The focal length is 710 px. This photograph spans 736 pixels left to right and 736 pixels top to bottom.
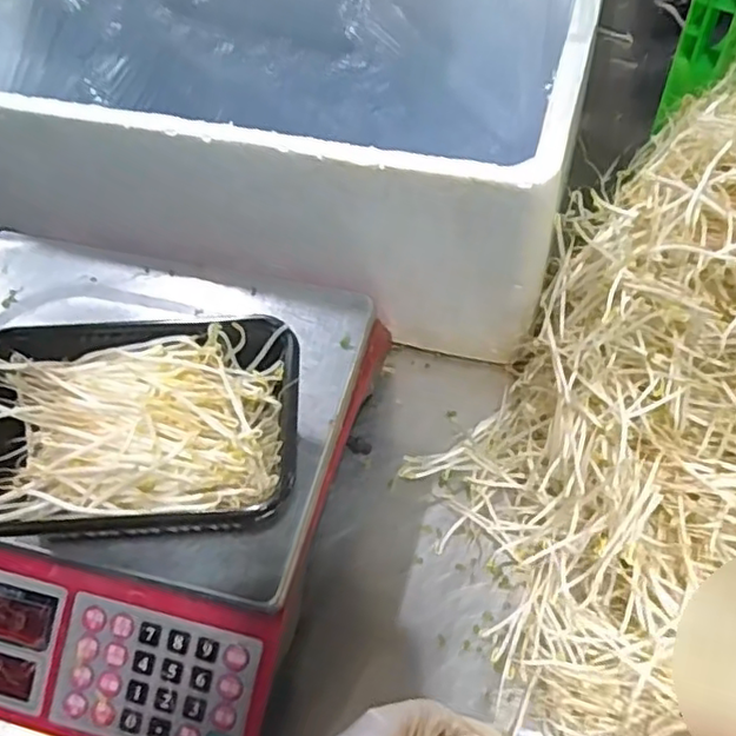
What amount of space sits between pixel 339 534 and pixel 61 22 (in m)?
0.391

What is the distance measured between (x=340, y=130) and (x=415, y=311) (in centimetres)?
16.4

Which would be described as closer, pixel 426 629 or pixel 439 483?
pixel 426 629

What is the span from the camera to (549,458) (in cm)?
47.4

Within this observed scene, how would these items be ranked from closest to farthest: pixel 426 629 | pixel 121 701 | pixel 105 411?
1. pixel 105 411
2. pixel 121 701
3. pixel 426 629

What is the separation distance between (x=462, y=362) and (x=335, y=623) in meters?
0.227

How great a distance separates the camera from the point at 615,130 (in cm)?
71.4

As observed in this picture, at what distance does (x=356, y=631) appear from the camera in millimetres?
506

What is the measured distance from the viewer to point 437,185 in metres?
0.428

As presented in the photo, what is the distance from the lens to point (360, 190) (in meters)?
0.458

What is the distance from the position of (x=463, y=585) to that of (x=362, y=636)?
3.30 inches

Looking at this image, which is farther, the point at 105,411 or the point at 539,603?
the point at 539,603

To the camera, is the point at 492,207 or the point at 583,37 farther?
the point at 583,37

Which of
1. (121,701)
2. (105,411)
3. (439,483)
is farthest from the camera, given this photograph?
(439,483)

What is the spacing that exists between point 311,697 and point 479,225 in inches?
13.36

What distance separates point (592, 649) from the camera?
0.435 m

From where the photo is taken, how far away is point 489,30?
0.643 m

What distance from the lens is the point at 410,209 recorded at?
0.453 m

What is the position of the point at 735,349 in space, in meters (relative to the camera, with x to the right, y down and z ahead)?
(0.236, -0.012, 0.444)

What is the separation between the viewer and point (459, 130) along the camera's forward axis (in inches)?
22.89

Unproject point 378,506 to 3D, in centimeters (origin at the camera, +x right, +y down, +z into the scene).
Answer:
(0.9, 10.4, 52.8)

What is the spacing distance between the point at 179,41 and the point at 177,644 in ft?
1.523

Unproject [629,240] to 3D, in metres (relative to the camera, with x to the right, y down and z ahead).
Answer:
(0.168, -0.081, 0.447)
